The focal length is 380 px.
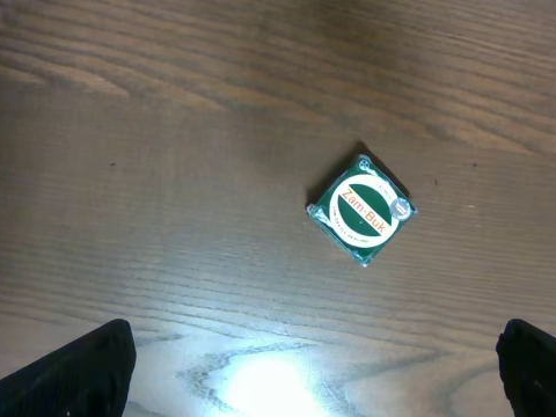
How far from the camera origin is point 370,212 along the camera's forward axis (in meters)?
0.285

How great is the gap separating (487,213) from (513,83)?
0.118 metres

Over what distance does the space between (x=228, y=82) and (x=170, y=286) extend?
6.63 inches

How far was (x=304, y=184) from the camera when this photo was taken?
30.8 centimetres

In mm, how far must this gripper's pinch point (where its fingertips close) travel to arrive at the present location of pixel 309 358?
233

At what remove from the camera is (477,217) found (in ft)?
1.021

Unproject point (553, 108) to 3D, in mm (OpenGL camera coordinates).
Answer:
(247, 90, -312)

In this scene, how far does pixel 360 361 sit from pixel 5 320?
10.95 inches

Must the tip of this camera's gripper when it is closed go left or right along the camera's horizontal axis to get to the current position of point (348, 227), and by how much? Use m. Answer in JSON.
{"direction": "right", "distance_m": 0.045}

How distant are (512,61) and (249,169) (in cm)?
25.0

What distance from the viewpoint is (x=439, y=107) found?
1.017 ft

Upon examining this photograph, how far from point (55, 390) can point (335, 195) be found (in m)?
0.230

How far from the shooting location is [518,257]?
0.312m

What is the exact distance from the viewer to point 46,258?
30.4 centimetres

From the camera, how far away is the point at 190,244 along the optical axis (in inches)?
12.05

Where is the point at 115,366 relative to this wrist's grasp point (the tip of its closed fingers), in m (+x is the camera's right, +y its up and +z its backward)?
(-0.048, -0.005, 0.000)

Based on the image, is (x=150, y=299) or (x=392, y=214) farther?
(x=150, y=299)

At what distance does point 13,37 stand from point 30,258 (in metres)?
0.168

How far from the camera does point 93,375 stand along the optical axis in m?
0.087

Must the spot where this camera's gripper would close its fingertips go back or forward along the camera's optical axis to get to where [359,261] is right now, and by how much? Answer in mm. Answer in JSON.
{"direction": "forward", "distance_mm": 190}

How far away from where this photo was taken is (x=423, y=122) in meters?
0.310

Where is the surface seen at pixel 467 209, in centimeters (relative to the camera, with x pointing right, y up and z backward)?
(16.4, 0.0, -31.1)

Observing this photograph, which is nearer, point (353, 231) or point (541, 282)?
point (353, 231)

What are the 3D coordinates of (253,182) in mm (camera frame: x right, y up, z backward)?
(-19, 21, -307)

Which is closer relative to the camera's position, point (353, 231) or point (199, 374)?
point (353, 231)
